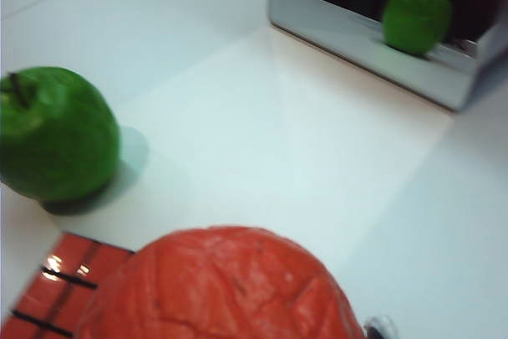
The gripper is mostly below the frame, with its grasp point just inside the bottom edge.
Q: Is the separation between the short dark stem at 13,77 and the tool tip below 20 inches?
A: Yes
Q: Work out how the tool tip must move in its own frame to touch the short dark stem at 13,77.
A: Left by 5.5 inches, then up by 0.9 inches, then forward by 5.9 inches
